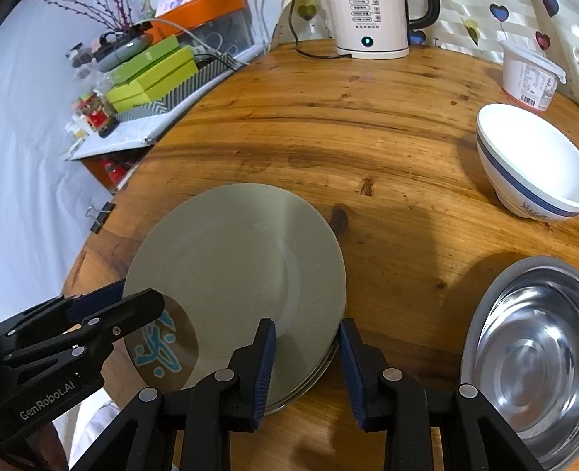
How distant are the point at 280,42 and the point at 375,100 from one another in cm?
44.5

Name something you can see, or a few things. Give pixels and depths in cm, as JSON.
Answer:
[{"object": "table", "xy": [345, 143], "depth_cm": 23.2}]

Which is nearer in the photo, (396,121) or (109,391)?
(109,391)

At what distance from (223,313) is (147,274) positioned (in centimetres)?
6.6

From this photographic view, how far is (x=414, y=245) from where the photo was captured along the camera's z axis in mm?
159

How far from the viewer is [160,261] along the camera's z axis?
0.17m

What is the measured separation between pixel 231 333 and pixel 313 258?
6.5 cm

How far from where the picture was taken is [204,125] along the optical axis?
0.34 m

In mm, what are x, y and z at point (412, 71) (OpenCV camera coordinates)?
(189, -269, 311)

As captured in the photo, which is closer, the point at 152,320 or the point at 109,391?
the point at 152,320

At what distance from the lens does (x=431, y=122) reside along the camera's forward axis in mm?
227

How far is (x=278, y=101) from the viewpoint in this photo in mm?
318

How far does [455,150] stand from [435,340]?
0.587ft

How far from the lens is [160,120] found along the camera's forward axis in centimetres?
42.8

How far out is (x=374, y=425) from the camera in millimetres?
58

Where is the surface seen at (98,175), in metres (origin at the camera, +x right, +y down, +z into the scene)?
(-0.824, -0.278, 0.852)

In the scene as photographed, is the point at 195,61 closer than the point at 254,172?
No

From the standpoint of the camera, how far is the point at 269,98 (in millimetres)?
331
